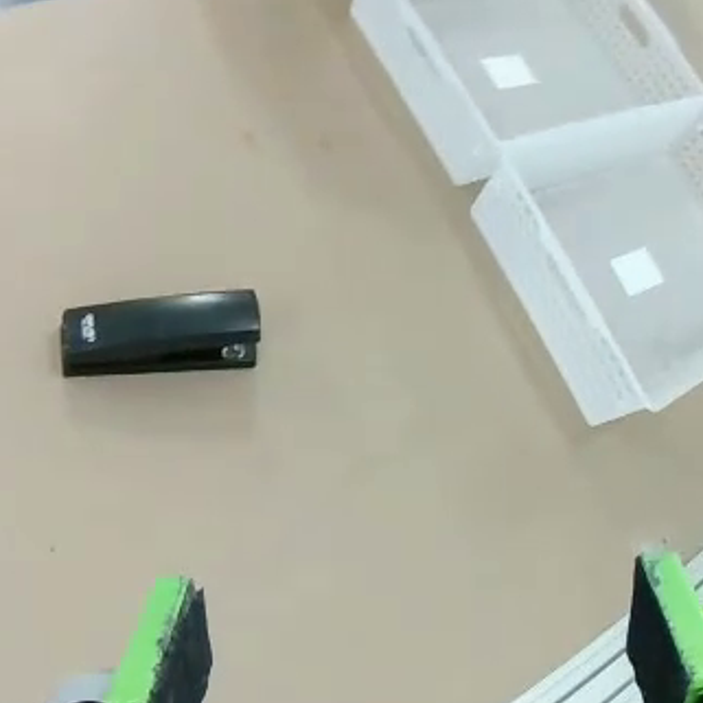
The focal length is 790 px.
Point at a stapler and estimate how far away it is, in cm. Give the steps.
Position in the image: (160, 336)
Endpoints: (60, 338), (259, 328)
Span in pixels = √((259 - 60)² + (338 - 328)²) = 199 px
Actual span ≈ 11.4 cm
Distance = focal length · actual span / span in pixels = 790 · 11.4 / 199 = 45.3 cm
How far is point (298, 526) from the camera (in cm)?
46.9
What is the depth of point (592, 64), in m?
0.74
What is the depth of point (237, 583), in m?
0.44
